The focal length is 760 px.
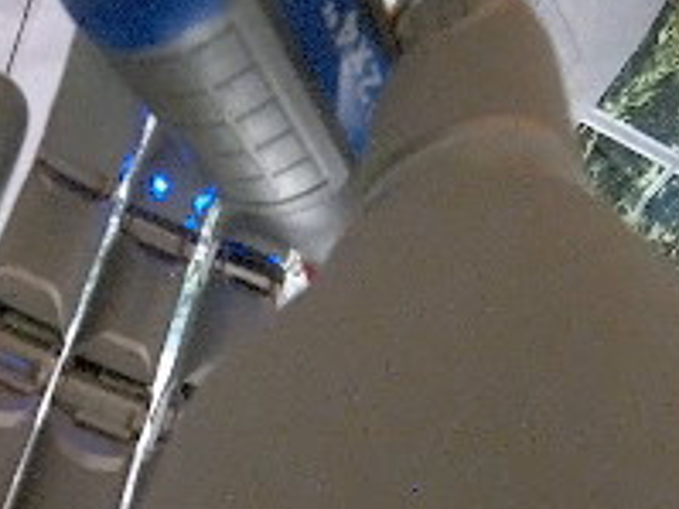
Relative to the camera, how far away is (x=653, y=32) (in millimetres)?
672

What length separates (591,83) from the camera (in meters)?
0.672

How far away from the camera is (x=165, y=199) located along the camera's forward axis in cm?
12.5

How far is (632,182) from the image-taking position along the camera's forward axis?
2.481 feet

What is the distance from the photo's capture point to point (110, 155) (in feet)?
0.402

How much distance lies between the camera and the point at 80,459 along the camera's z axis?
0.362 ft
